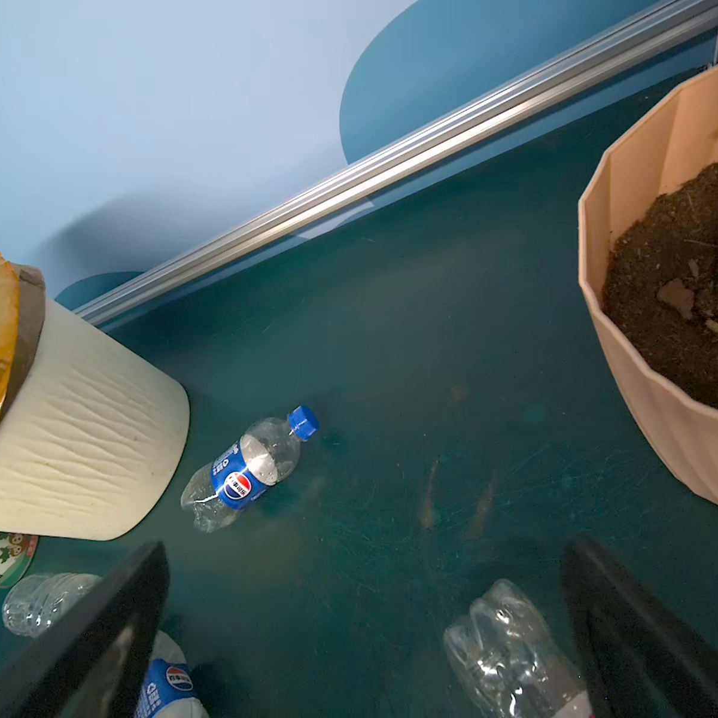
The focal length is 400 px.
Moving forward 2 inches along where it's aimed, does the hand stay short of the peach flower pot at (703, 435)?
Yes.
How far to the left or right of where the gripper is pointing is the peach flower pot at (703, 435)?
5 inches to the right.
